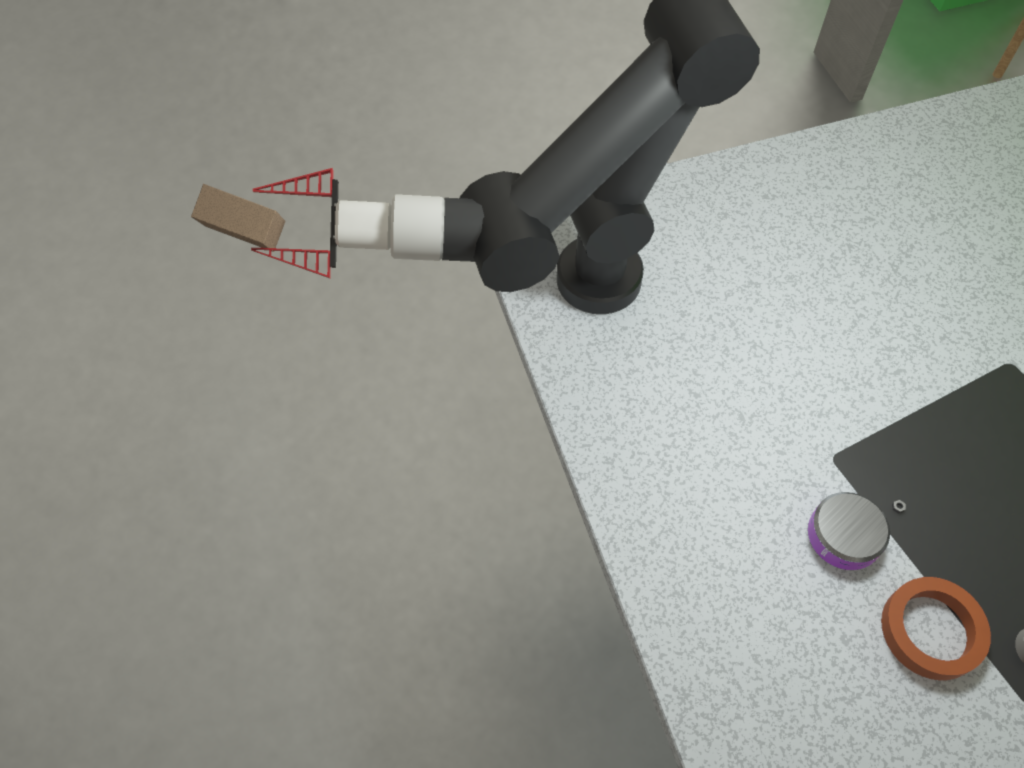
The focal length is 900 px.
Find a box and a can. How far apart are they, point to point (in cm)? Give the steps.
Box: pixel (238, 217), depth ≈ 92.9 cm
Can: pixel (848, 531), depth ≈ 101.8 cm
Difference across the image ≈ 74.2 cm
Depth difference = 101.8 − 92.9 = 8.9 cm
Distance = √(difference across the image² + depth difference²) = √(74.2² + 8.9²) = 74.7 cm
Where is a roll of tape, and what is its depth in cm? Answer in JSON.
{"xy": [959, 606], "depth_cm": 99.2}
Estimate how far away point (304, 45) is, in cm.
275.9
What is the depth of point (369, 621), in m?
1.85
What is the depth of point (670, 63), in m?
0.91
